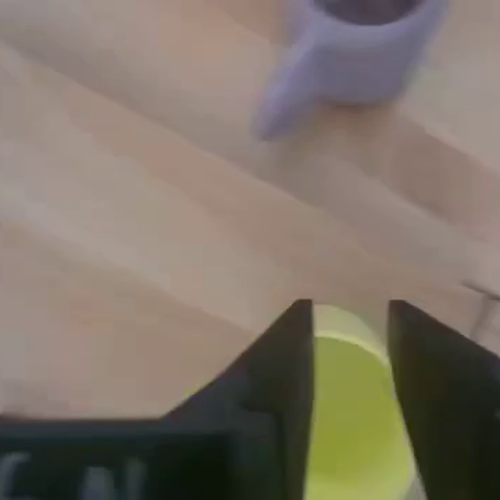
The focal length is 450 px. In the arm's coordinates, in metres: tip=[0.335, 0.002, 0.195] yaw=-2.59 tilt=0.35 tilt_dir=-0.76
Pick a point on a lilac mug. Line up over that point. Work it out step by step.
Lilac mug: pixel (356, 53)
Going straight down, the gripper lands at: (354, 275)
Offset right in the picture ~ -0.001 m
Offset up in the picture ~ 0.115 m
Picture right, in the arm's axes = (cos(yaw), sin(yaw)) = (cos(-2.59), sin(-2.59)) = (-0.852, -0.524)
Picture up, in the arm's axes = (-sin(yaw), cos(yaw)) = (0.524, -0.852)
Move = offset right * picture right + offset up * picture up = -0.001 * (-0.852, -0.524) + 0.115 * (0.524, -0.852) = (0.061, -0.097) m
Goal = tip + move = (0.335, 0.002) + (0.061, -0.097) = (0.396, -0.095) m
Distance to move = sqrt(0.061**2 + (-0.097)**2) = 0.115 m
Lined up already (within 0.02 m)? 0.115 >= 0.02, so no
